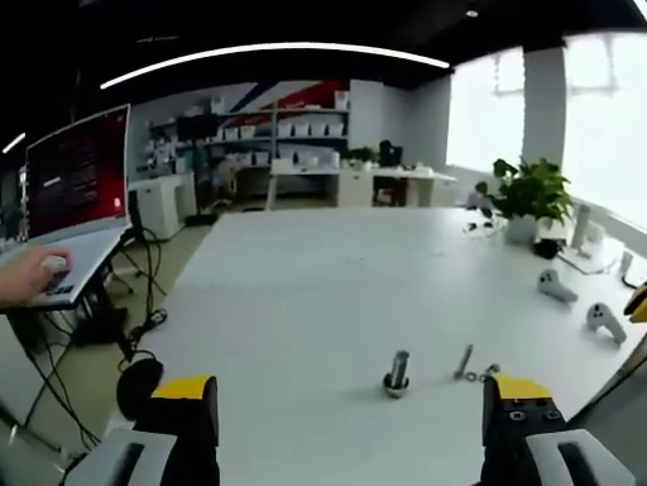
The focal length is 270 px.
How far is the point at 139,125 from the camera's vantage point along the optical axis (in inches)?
176.27

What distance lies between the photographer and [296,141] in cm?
517.6

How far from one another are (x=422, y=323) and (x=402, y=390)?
0.180m

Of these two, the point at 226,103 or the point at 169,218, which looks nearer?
the point at 169,218

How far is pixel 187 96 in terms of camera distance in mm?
4682

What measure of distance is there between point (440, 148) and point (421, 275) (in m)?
4.475

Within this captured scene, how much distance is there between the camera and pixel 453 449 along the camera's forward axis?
0.214 m

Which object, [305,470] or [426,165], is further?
[426,165]

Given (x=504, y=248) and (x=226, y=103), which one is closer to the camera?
(x=504, y=248)

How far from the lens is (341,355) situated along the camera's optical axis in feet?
1.271

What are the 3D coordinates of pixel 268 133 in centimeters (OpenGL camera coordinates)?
(-114.4, 223.1, -508.3)

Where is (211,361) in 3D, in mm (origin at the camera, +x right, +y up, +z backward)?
(-180, -181, -366)

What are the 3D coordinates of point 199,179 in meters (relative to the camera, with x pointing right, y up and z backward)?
(-1.958, 1.015, -3.806)

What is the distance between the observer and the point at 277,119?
5.091 meters

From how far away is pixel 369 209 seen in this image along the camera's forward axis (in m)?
1.263

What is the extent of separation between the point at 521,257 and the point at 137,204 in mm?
3789

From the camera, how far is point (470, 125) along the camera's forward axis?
3.409 metres

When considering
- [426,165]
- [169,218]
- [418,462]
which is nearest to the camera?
[418,462]

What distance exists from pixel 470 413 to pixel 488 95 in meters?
4.127

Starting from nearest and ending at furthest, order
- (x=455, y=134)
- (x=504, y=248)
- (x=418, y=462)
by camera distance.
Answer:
(x=418, y=462)
(x=504, y=248)
(x=455, y=134)

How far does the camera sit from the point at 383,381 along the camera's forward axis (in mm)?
315

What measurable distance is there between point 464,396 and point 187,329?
474mm

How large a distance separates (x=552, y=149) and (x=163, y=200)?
452.5cm
